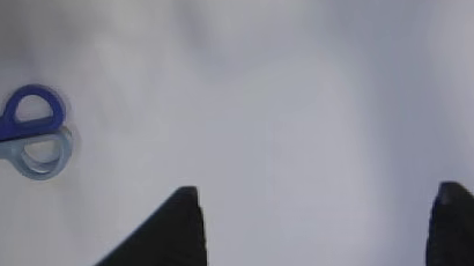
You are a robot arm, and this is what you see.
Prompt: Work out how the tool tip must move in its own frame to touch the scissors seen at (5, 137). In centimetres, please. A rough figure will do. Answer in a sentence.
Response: In the end effector's own frame, reaching the scissors seen at (5, 137) takes a move of 17 cm left, 9 cm down and 19 cm forward.

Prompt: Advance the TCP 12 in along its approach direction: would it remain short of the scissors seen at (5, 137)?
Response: No.

